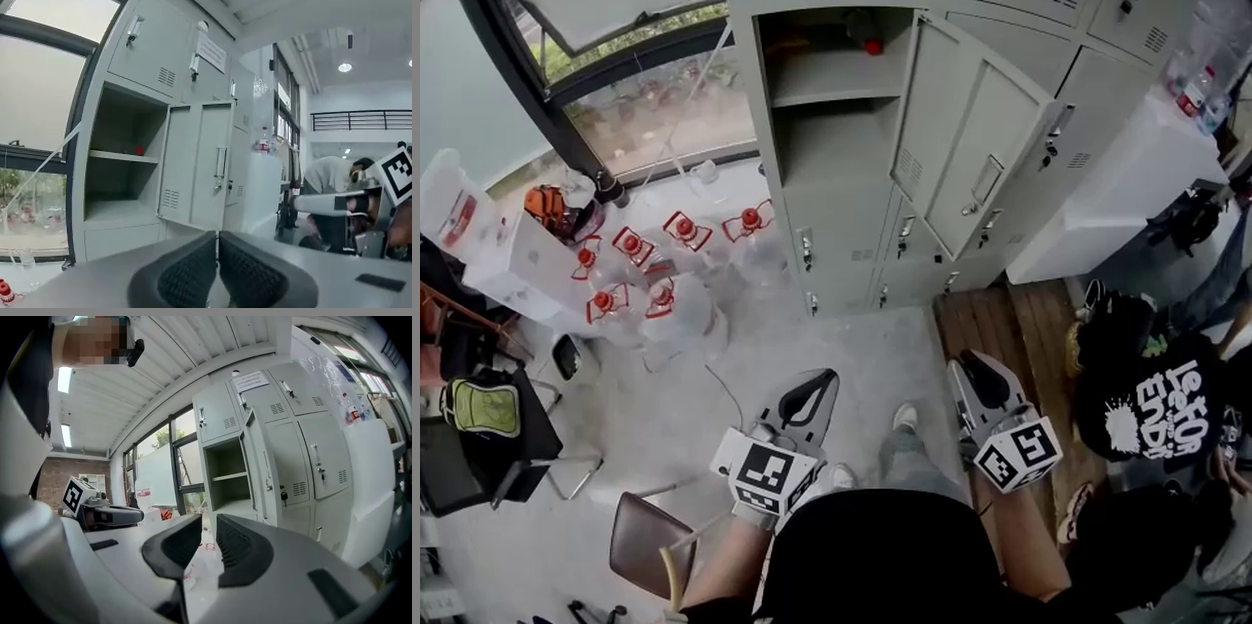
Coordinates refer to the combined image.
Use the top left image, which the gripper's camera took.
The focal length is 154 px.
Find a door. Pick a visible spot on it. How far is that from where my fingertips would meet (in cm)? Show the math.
Where the fingertips would meet: at (225, 226), depth ≈ 11.0 cm
Door: at (202, 162), depth ≈ 49.5 cm
Forward = object depth − fingertip depth = 49.5 − 11.0 = 38.5 cm
Right of the fingertips ≈ -4.6 cm
Down from the fingertips ≈ -2.8 cm
Distance = √(forward² + right² + down²) = √(38.5² + (-4.6)² + (-2.8)²) = 38.9 cm
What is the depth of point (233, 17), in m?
1.42
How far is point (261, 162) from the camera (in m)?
1.04
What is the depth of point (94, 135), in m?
0.66
